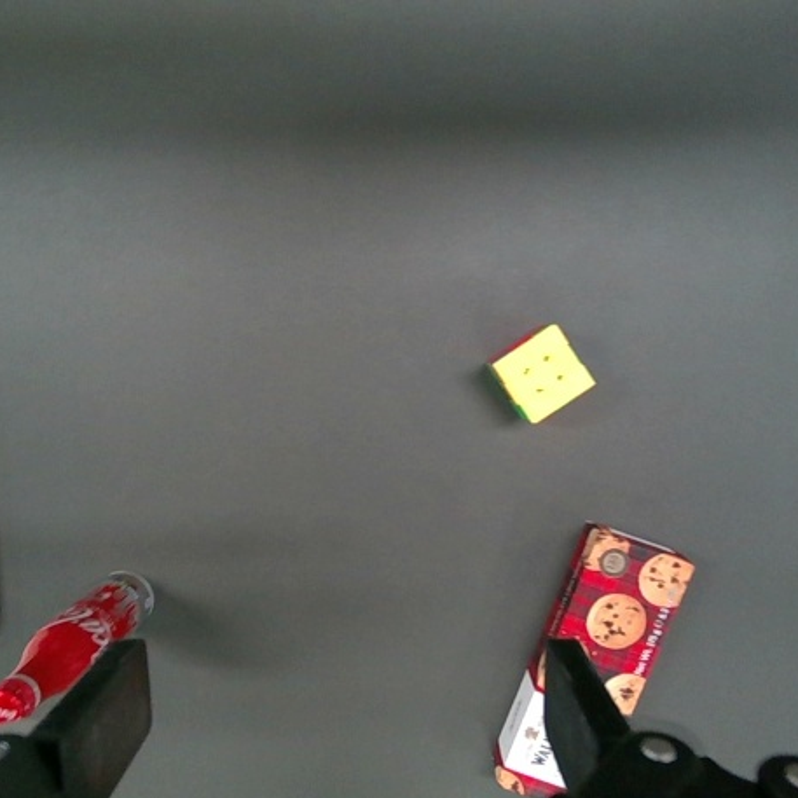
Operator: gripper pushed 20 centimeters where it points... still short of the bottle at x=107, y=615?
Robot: yep
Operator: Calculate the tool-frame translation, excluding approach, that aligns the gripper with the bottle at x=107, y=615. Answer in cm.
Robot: 21.1 to the left, 15.0 down
